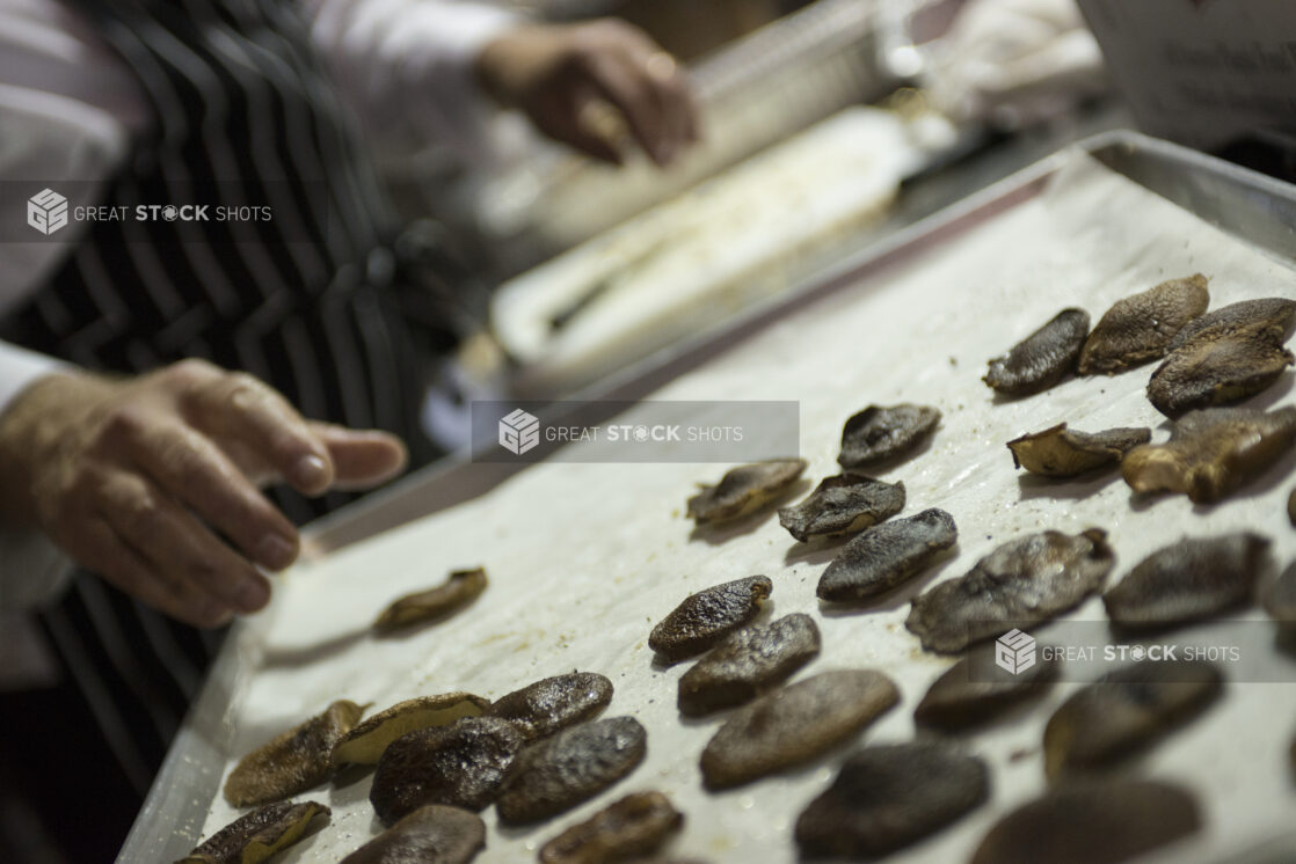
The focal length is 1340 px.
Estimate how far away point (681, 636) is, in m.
0.555
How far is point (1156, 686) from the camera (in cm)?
44.2
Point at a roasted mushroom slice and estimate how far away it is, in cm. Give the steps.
Position in the image: (1011, 588)
Edges: (912, 632), (1109, 547)
Size in pixels = sqrt((1109 - 912)^2 + (632 - 547)^2) = 215 px
Real size ≈ 8.0 cm
Depth = focal length * real size / size in pixels = 1340 * 8.0 / 215 = 49.9 cm
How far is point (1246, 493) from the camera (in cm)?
49.5
